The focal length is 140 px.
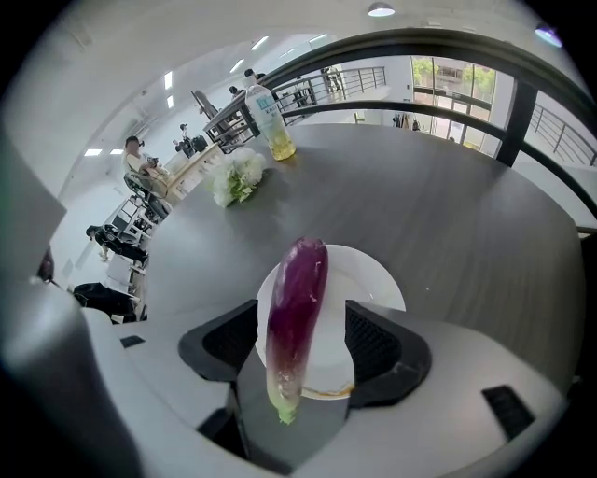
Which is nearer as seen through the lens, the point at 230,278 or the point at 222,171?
the point at 230,278

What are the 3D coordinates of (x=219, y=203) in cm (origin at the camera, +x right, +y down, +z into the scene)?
(-18.8, -7.6, 30.8)

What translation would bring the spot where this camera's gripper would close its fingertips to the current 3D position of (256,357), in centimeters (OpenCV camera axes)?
(-4.0, 8.5, 2.0)

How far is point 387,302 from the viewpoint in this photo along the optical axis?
111 mm

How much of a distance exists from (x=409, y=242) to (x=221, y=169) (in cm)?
36.7

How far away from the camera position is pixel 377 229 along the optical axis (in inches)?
6.36

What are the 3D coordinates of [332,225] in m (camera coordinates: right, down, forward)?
(0.047, -0.013, 0.188)

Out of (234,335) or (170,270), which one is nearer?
(234,335)

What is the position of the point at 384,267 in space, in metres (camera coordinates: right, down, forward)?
(0.092, 0.035, 0.135)

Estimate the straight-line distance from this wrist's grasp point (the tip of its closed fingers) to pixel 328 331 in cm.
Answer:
5.9

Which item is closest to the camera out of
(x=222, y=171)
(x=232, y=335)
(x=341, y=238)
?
(x=232, y=335)

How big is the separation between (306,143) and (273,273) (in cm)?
37.4

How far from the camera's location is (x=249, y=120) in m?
0.91

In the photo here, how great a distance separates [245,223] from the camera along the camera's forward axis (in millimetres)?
257

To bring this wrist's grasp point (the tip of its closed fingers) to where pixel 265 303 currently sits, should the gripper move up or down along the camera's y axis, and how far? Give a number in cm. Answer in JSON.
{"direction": "down", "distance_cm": 2.7}

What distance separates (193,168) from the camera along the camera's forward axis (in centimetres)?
135.6

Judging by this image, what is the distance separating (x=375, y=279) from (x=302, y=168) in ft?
0.86

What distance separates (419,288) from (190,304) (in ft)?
1.08

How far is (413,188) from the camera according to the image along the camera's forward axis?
171mm

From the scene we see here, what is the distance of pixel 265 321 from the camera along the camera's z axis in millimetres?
142

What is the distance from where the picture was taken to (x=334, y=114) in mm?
3032

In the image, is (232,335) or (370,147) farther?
(370,147)

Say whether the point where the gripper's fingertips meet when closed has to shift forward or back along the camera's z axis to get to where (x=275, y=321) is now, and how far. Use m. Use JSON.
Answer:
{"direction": "back", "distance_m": 0.024}

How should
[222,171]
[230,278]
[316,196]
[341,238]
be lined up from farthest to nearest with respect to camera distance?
[222,171] → [316,196] → [230,278] → [341,238]

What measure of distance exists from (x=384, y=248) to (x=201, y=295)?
0.28 metres

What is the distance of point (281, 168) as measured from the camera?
0.33 m

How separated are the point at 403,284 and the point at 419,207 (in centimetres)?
10.8
